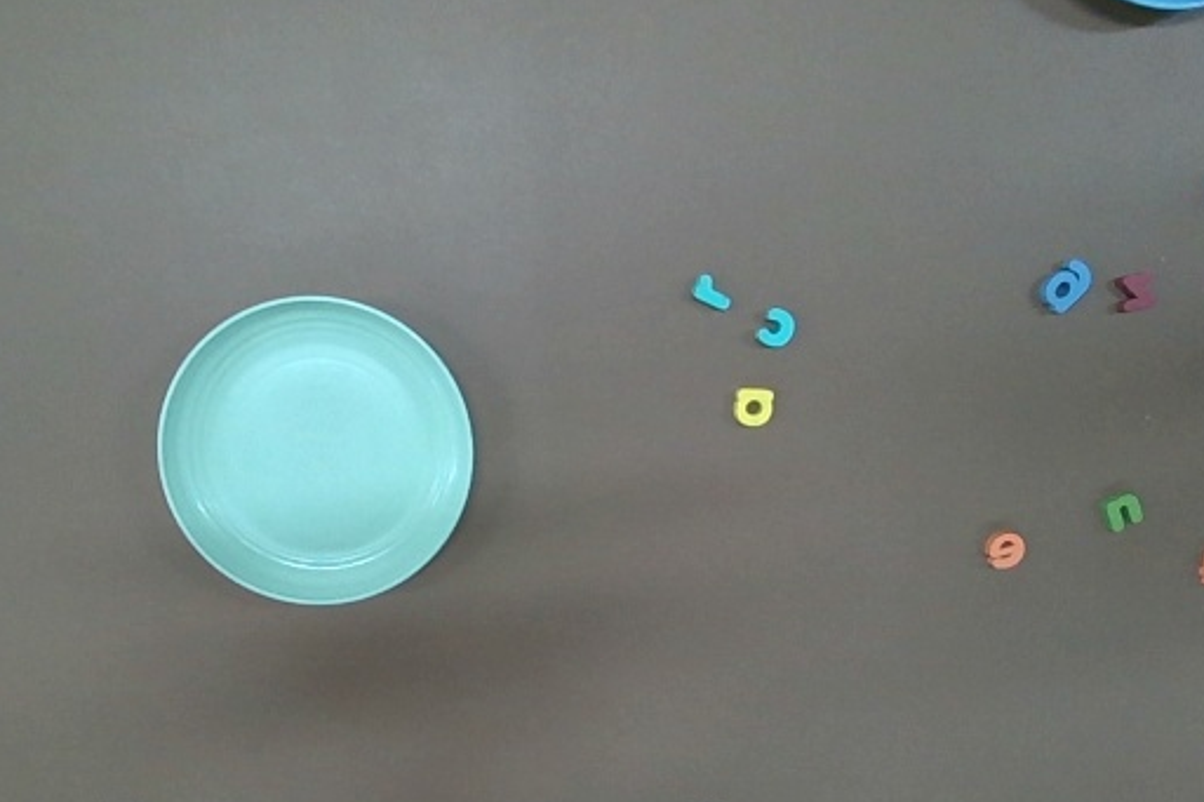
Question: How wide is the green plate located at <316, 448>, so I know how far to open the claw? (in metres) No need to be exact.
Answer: 0.20

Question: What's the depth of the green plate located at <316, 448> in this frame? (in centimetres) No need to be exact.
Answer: 60

